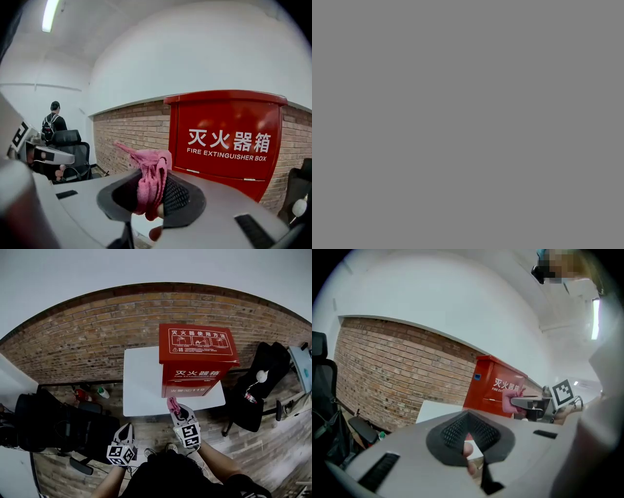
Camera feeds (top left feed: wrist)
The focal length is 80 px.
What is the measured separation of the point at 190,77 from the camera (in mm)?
539

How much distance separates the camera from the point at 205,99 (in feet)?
0.58

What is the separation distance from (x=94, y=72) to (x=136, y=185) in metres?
2.89

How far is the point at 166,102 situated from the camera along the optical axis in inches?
9.25

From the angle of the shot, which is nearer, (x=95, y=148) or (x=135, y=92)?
(x=135, y=92)

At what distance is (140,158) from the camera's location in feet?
0.26

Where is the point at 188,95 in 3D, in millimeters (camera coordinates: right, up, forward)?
(86, 79, 199)

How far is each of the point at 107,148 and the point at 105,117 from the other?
25.30 inches

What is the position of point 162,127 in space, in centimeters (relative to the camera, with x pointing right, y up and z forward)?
(6.9, -2.7, 79.6)

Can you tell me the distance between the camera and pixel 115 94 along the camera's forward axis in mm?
1006

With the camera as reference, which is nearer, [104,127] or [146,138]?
[146,138]

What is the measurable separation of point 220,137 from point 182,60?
2.329 feet

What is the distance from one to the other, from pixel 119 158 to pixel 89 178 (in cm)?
59.6

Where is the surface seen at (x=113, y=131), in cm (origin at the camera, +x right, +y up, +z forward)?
(-72.2, -11.8, 124.0)

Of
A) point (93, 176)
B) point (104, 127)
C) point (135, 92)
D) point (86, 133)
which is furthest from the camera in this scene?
point (86, 133)

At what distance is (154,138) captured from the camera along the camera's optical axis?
2.755 ft

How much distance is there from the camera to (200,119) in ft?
0.62

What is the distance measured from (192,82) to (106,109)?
1251 mm

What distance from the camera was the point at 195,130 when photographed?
0.20 metres

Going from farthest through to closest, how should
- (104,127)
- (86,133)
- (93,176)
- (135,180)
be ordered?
(86,133), (104,127), (93,176), (135,180)

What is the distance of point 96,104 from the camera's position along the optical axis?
4.536 ft

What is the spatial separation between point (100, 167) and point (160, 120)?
2098 millimetres

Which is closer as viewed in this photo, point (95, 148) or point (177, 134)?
point (177, 134)
